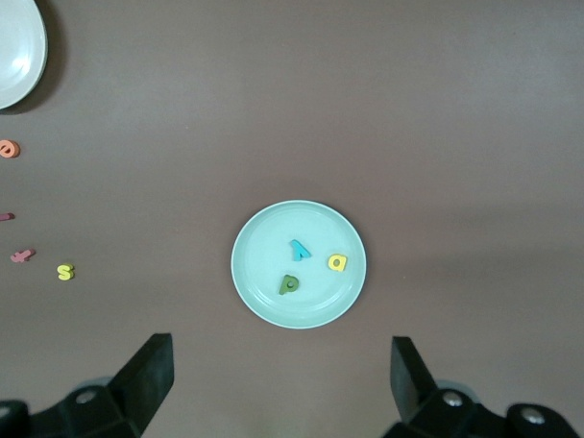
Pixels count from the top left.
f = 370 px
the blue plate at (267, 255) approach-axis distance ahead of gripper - 40 centimeters
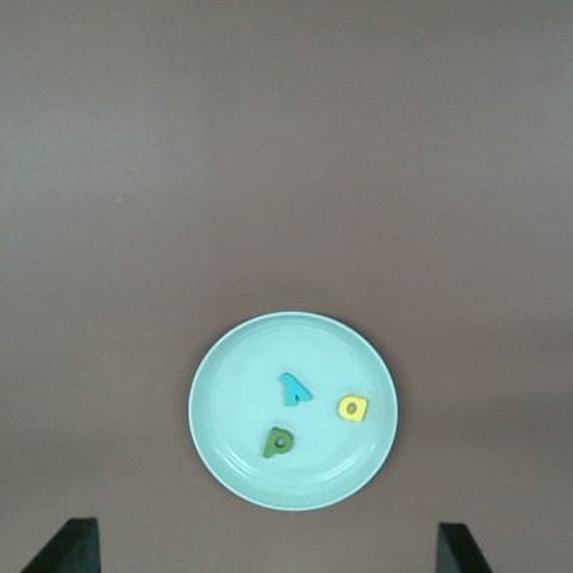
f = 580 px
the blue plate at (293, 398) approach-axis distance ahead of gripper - 39 centimeters
